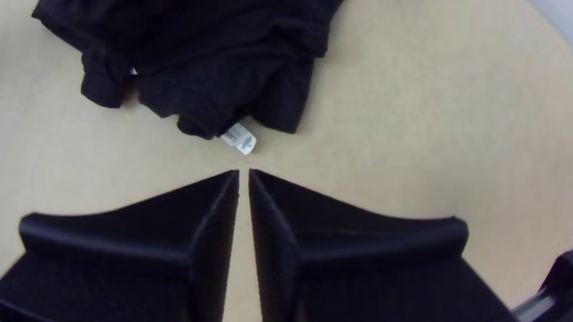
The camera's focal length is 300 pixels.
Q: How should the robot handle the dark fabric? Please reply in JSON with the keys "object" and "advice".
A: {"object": "dark fabric", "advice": "Pinch a fold gently and lift slowly so it does not snag or slip."}
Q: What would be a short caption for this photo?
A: Gripper near crumpled dark fabric
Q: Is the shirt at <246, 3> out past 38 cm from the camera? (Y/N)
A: N
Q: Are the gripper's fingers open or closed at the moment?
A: They are nearly closed, with only a narrow gap between the tips.
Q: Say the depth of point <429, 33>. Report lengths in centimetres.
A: 25.0
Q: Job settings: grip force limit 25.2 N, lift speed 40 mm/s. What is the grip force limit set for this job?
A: The grip force limit is 25.2 N.
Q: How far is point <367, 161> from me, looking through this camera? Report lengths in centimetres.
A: 24.4
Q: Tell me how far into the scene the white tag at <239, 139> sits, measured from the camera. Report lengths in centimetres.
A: 24.5
